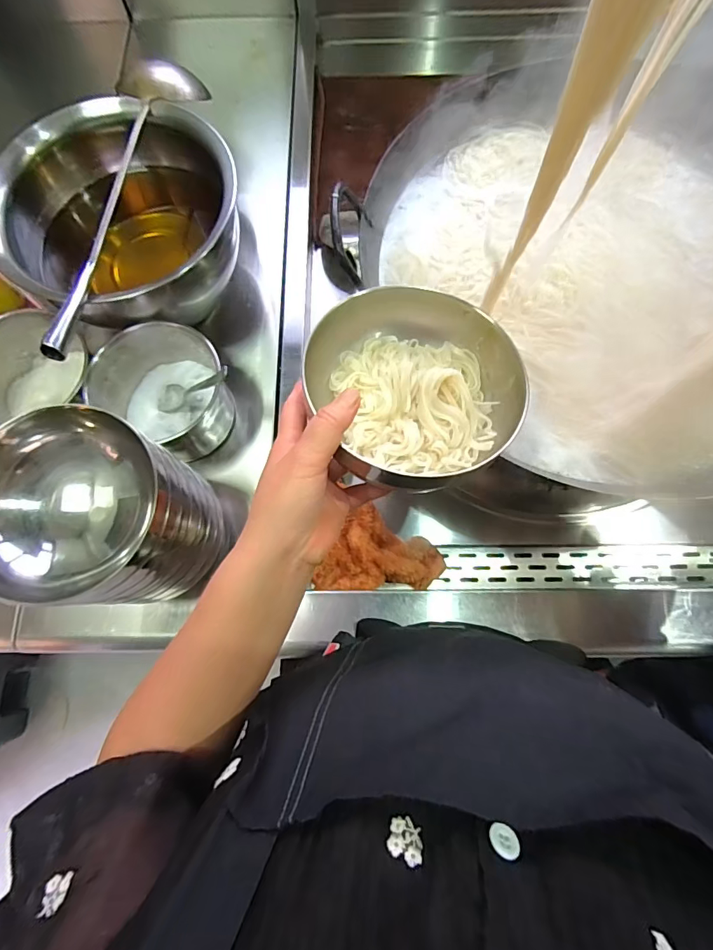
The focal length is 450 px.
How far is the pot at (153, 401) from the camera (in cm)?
55.8
